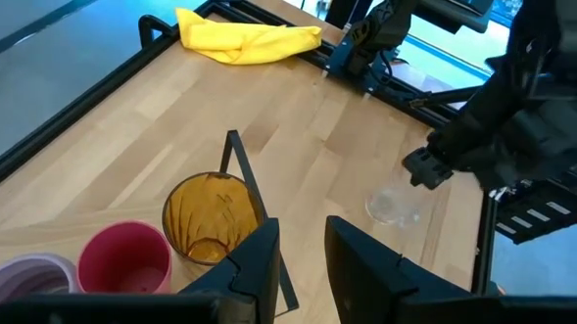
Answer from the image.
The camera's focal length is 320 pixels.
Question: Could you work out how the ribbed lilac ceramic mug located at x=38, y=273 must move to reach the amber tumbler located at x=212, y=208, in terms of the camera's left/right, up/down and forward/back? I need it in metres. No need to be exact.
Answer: right: 0.16, up: 0.06, forward: 0.05

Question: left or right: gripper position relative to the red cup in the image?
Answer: right

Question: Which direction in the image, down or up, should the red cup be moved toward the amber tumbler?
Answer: up

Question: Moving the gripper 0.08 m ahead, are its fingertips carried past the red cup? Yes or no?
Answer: No.

